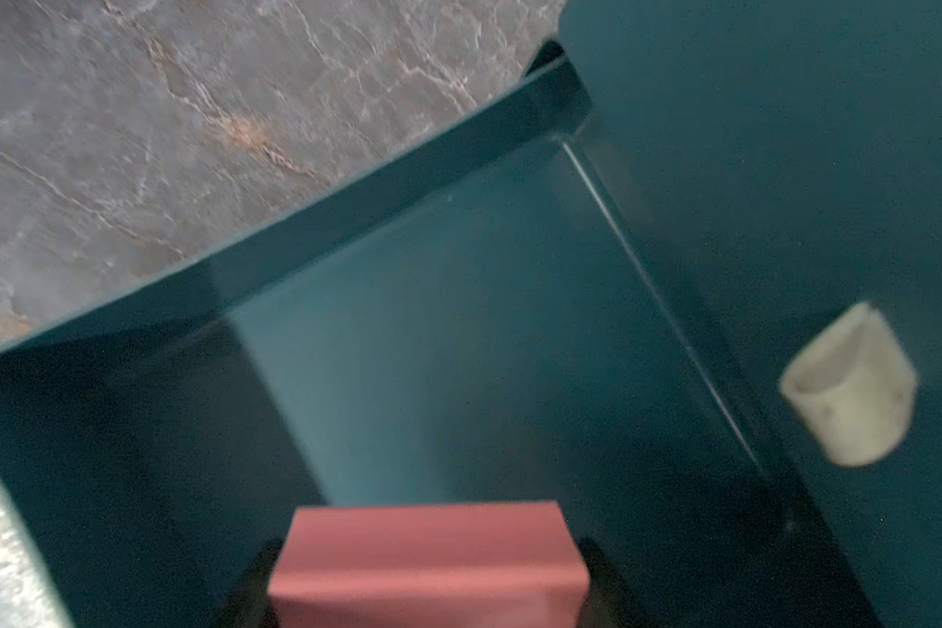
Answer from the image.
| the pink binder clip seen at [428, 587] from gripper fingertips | 2.6 cm |
